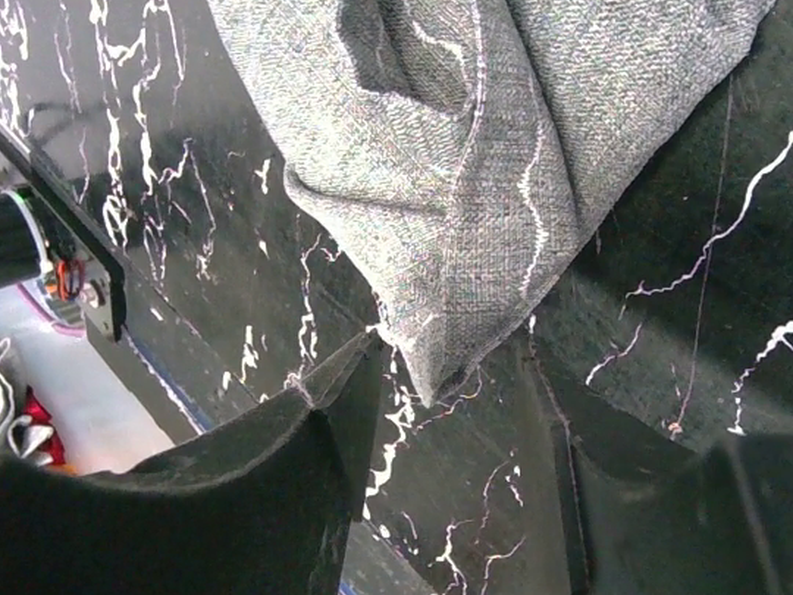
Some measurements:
> Compute the lateral displacement of the cloth at (478, 53) from the center of the fingertips. (in cm)
0.9 centimeters right.
> How far ahead, along the approach direction, is the cloth at (478, 53) from the gripper fingers?
A. 1.0 centimeters
B. 4.3 centimeters
C. 2.1 centimeters
D. 9.0 centimeters
B. 4.3 centimeters
